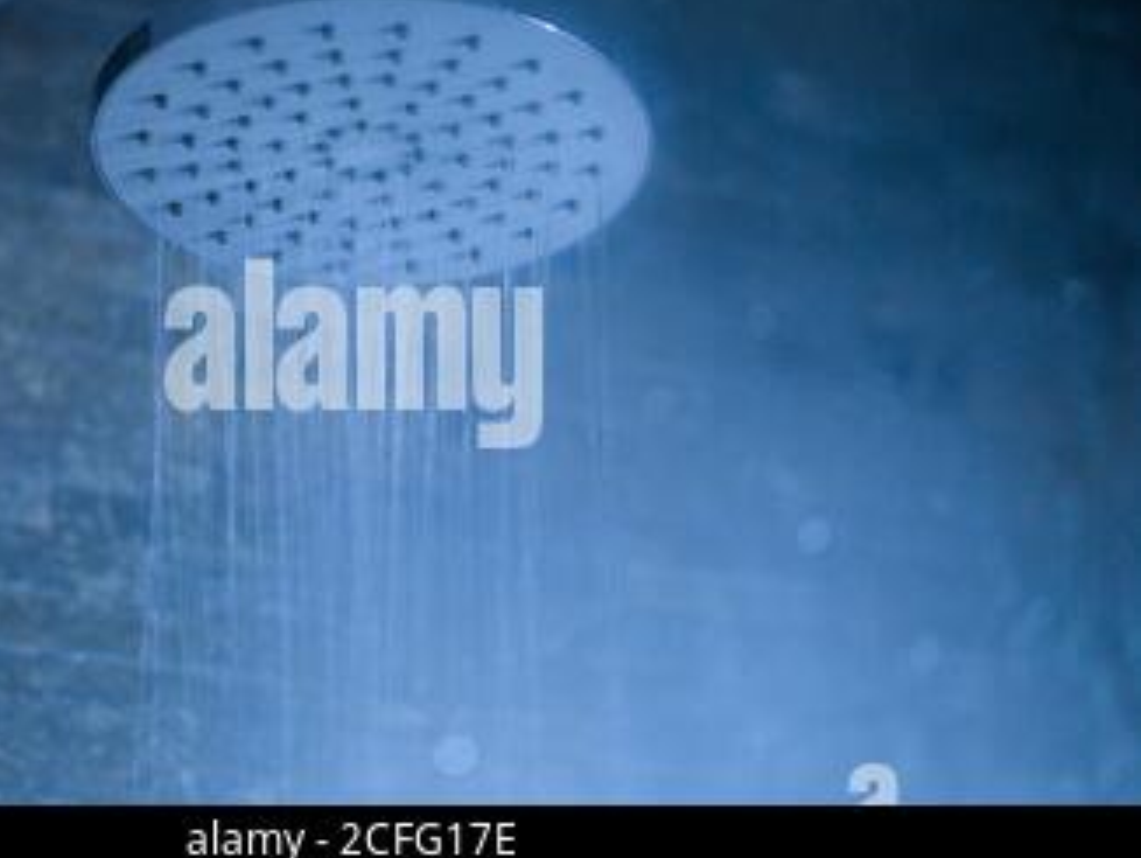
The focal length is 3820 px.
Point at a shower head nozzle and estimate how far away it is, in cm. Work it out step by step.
Position in the image: (365, 127)
Edge pixels: (99, 113), (645, 141)
Apparent span = √((645 − 99)² + (141 − 113)²) = 547 px
Real span ≈ 20.1 cm
Depth = focal length × real span ÷ apparent span = 3820 × 20.1 ÷ 547 = 140.4 cm
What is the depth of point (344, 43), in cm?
135.7
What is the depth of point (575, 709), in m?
1.75
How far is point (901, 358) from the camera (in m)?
1.87
